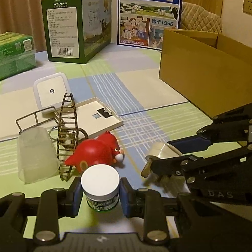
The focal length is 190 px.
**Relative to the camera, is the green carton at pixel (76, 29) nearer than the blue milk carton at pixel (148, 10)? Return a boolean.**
true

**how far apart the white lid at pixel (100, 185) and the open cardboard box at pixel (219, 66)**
about 27.7 cm

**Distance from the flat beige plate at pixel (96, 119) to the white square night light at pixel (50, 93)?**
about 9.1 cm

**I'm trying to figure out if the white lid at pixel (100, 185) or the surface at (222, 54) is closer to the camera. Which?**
the white lid at pixel (100, 185)

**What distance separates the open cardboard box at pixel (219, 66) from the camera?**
about 28.8 cm

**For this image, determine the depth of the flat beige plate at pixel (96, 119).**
about 31.7 cm

